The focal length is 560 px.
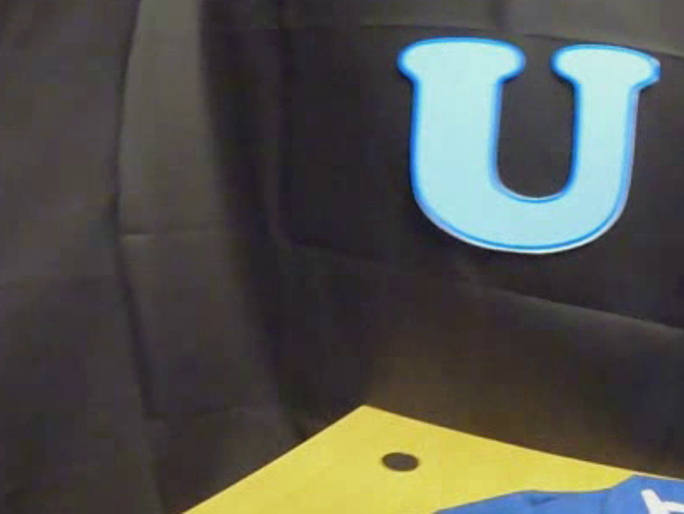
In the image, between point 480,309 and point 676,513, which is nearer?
point 676,513

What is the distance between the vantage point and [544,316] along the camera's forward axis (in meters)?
0.680

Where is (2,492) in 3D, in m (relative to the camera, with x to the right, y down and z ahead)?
(-0.500, 0.357, 0.598)

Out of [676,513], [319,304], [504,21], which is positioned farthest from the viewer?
[319,304]

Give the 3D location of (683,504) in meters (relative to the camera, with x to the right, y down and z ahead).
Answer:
(0.387, 0.319, 0.474)

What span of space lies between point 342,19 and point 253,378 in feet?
2.258

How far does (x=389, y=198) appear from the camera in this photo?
2.523ft

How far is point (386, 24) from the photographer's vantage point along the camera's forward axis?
732 mm

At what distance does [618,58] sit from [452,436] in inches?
23.95

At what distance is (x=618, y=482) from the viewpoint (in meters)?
0.549

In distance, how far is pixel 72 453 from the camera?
697 millimetres

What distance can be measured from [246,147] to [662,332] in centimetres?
70.6

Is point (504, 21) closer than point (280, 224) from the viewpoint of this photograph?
Yes

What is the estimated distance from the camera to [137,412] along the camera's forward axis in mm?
792

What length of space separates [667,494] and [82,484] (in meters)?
0.818

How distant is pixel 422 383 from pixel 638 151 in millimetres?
483

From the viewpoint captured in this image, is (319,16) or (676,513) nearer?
(676,513)

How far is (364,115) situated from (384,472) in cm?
55.2

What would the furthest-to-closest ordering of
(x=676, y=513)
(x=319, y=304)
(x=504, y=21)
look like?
(x=319, y=304)
(x=504, y=21)
(x=676, y=513)

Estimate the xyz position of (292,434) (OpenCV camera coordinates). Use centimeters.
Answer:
(-9.5, 35.7, 92.6)

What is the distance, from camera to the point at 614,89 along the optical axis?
586 mm

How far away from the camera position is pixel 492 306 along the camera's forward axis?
0.716m

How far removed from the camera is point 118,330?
0.778 m
